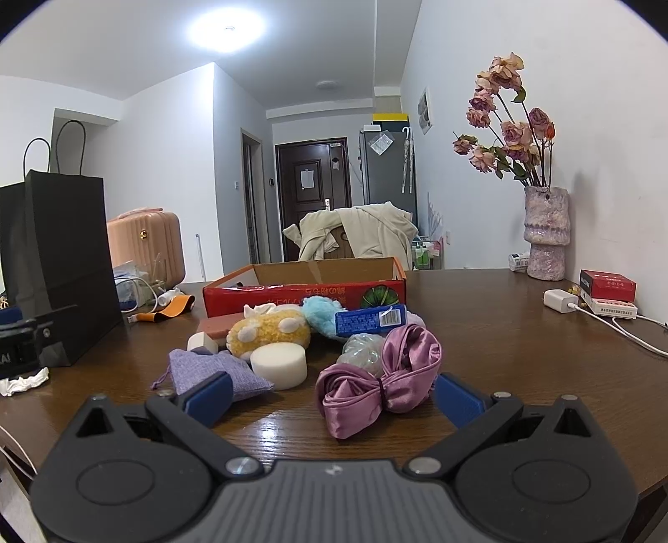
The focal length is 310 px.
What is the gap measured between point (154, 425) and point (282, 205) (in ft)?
16.917

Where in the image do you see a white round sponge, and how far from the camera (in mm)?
[279, 364], 307 mm

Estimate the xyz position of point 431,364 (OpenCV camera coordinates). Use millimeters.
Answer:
(82, 53, 254)

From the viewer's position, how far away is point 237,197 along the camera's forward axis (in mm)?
3343

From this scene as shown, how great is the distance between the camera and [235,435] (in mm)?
244

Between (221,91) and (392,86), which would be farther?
(392,86)

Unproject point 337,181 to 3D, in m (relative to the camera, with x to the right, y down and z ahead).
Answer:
(0.021, -1.938, 4.741)

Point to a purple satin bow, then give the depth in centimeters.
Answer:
(411, 386), 24.4 centimeters

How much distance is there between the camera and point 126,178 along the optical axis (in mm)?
2747

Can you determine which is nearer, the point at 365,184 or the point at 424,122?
the point at 424,122

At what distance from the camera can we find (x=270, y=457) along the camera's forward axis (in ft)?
0.714

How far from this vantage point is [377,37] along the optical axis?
2.029m

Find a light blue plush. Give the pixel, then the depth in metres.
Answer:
(320, 310), 0.390 metres

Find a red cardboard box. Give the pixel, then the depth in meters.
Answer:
(305, 288), 0.464 meters

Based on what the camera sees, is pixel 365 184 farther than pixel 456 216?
Yes

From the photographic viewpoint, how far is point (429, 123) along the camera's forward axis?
6.675 ft

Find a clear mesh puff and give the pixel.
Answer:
(362,348)

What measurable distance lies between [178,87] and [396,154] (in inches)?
99.54

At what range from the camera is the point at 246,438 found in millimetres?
240

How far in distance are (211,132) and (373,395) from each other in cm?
320.8

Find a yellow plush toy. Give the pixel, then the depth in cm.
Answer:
(269, 332), 36.4 cm

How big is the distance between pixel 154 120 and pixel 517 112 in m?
3.441

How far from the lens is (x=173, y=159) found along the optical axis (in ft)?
8.796
